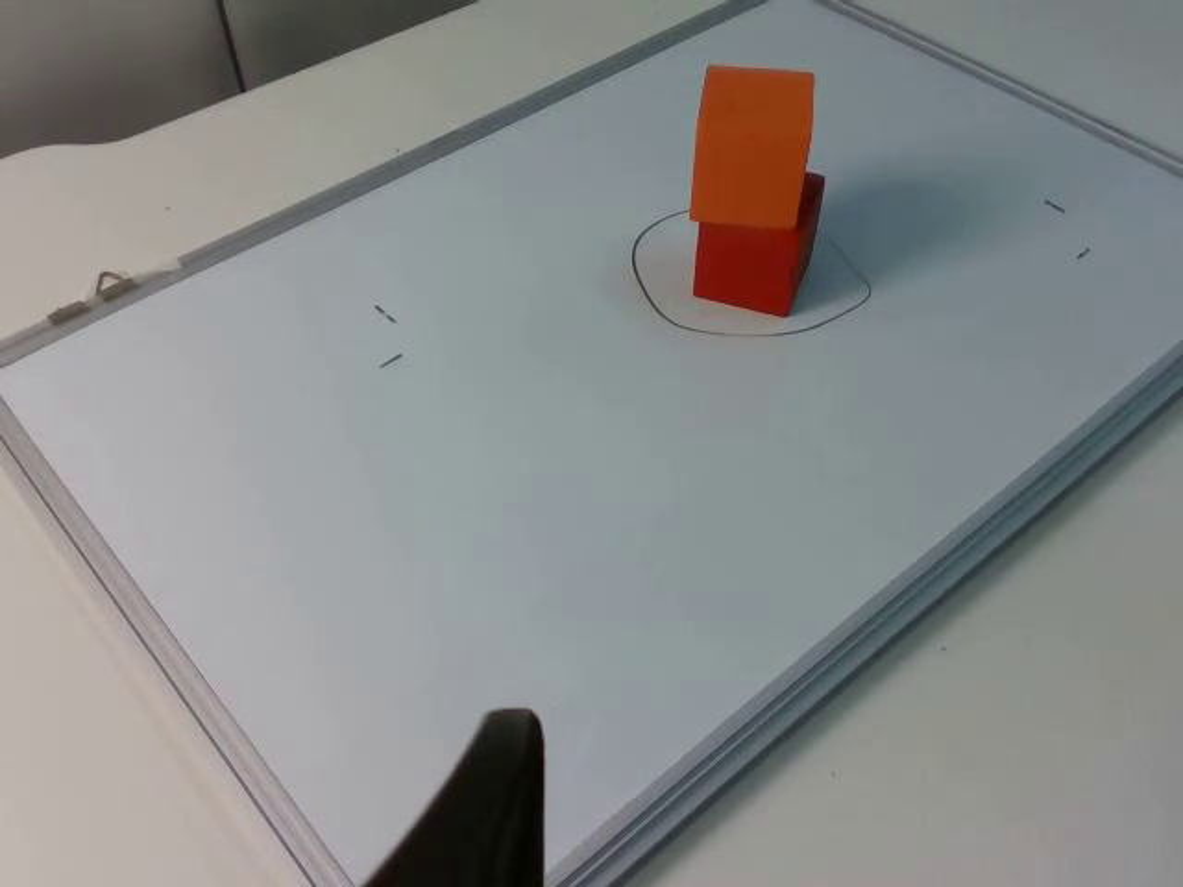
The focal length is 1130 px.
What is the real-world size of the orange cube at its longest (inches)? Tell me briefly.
Approximately 2.7 inches.
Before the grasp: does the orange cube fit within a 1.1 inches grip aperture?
no
